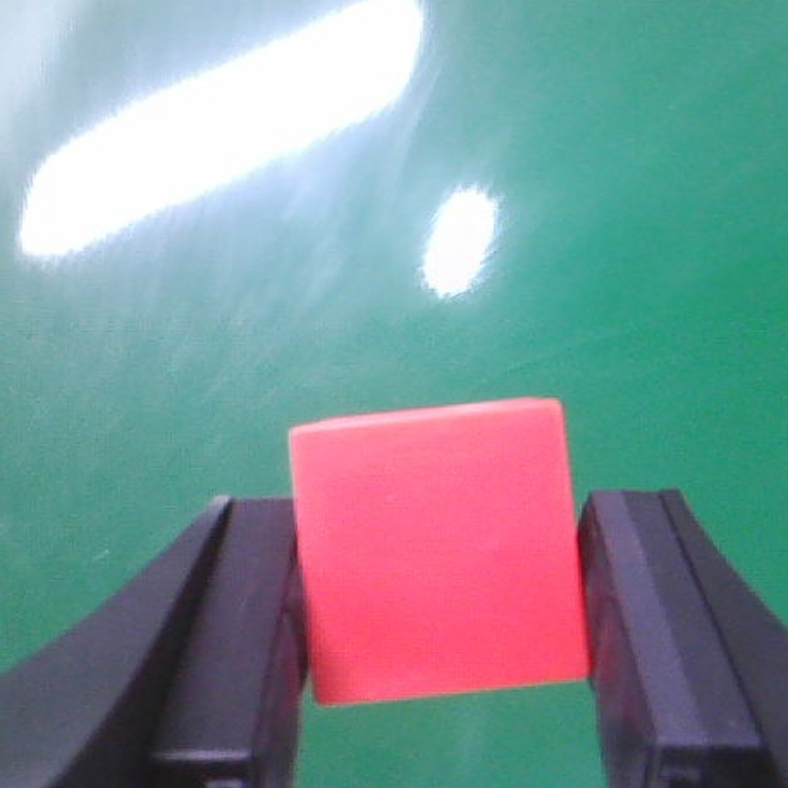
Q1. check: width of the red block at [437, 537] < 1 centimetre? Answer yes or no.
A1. No

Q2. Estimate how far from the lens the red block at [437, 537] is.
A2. Somewhere near 10.6 centimetres.

